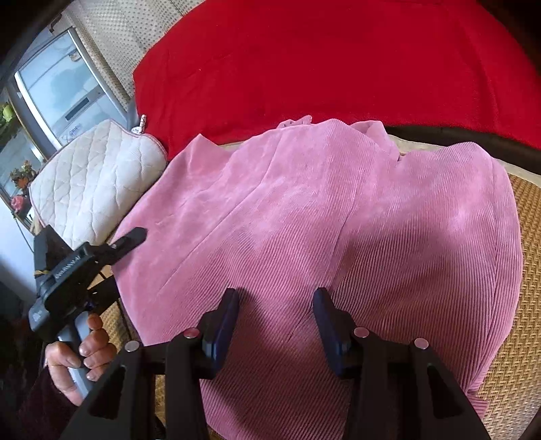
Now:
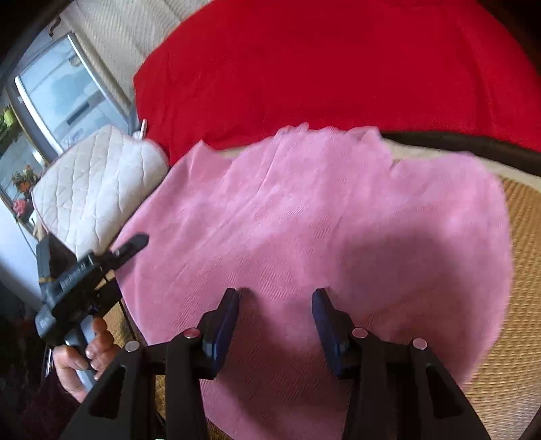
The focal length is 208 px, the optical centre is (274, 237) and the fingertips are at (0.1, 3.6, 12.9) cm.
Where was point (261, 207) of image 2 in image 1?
[264, 200]
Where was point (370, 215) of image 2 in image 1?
[377, 209]
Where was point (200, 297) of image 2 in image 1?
[199, 295]
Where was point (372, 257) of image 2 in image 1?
[376, 253]
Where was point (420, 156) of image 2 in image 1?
[424, 149]
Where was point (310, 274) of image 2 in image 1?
[313, 273]
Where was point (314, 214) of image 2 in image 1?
[321, 209]
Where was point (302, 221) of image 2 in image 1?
[308, 217]
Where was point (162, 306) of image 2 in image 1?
[160, 304]
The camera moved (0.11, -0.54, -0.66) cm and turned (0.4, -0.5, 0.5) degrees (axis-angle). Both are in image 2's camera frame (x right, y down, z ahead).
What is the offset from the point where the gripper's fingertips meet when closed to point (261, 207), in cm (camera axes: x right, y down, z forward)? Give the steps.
In image 1: (264, 200)
Lens distortion: small
Without the rotation = (264, 200) rotated by (-0.4, 0.5, -0.5) degrees = (266, 202)
Shift in x = 266 - 261 = 5 px, too small to triangulate
Depth ≈ 18.3 cm
Right of the camera = (x - centre x) * depth / focal length = (261 - 274) * 18.3 / 208 = -1.1 cm
Down from the camera = (y - centre y) * depth / focal length = (207 - 237) * 18.3 / 208 = -2.6 cm
From the fingertips = (right, down, depth) - fingertips = (-1.1, -2.6, 18.3) - (0.1, 3.6, 12.9) = (-1.2, -6.2, 5.4) cm
If I closed now, would that point be between the fingertips? no
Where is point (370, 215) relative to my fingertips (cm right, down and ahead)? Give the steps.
In image 1: (377, 209)
Lens distortion: small
Without the rotation = (377, 209) rotated by (-0.4, 0.5, -0.5) degrees = (379, 209)
Shift in x = 379 - 370 = 9 px, too small to triangulate
Depth ≈ 14.4 cm
Right of the camera ≈ 7.2 cm
Down from the camera ≈ -1.7 cm
From the fingertips = (right, down, depth) - fingertips = (7.2, -1.7, 14.4) - (0.1, 3.6, 12.9) = (7.1, -5.3, 1.5) cm
If I closed now, would that point be between the fingertips? no
